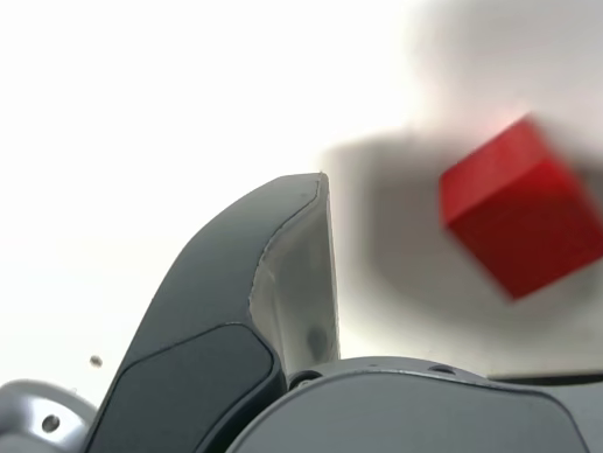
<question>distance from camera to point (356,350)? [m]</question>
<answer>Around 0.238 m</answer>
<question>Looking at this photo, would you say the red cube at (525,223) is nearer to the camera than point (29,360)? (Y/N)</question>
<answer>Y</answer>
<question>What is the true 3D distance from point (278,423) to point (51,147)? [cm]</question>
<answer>Around 20.9 cm</answer>
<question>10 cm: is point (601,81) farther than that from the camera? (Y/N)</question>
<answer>Y</answer>
